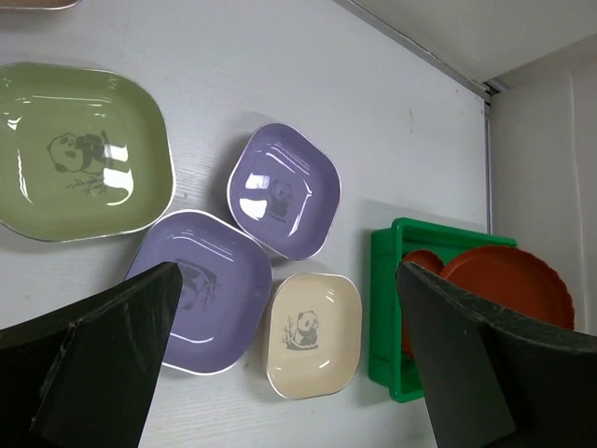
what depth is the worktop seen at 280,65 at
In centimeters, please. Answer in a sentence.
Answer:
The worktop seen at 280,65 has a depth from the camera of 47.1 cm.
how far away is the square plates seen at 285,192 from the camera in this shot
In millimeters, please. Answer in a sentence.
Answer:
The distance from the camera to the square plates seen at 285,192 is 460 mm.
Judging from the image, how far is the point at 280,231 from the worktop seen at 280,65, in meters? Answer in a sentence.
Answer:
The estimated distance from the worktop seen at 280,65 to the point at 280,231 is 0.215 m.
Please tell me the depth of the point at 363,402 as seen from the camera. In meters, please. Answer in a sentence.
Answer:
The point at 363,402 sits 0.514 m from the camera.
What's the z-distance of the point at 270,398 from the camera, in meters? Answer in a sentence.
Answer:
The point at 270,398 is at a depth of 0.425 m.
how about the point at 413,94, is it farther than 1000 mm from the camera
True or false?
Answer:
False
